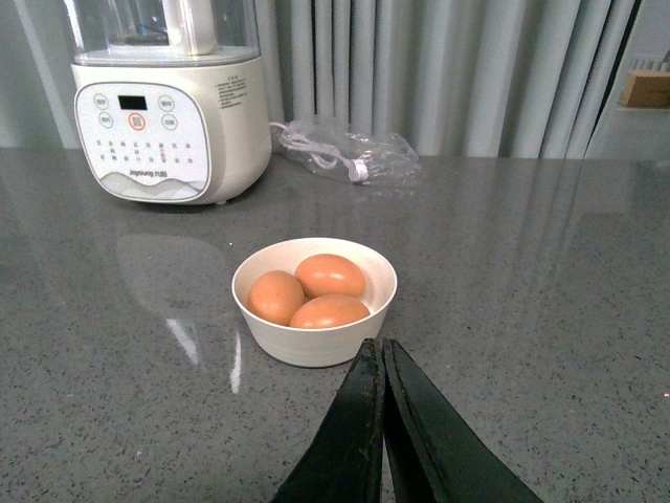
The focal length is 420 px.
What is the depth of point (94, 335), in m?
0.320
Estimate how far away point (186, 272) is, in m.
0.396
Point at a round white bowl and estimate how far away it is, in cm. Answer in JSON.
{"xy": [296, 346], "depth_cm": 26.8}
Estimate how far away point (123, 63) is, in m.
0.425
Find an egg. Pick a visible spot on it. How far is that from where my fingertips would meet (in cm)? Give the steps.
Where the fingertips would meet: at (368, 350), depth: about 10.0 cm
Egg: at (327, 311), depth: about 27.5 cm
Ahead = object depth - fingertip depth = 27.5 - 10.0 = 17.5 cm
Right of the fingertips: about -1.4 cm
Down from the fingertips: about 1.4 cm
Distance = sqrt(ahead^2 + right^2 + down^2) = sqrt(17.5^2 + (-1.4)^2 + 1.4^2) = 17.6 cm
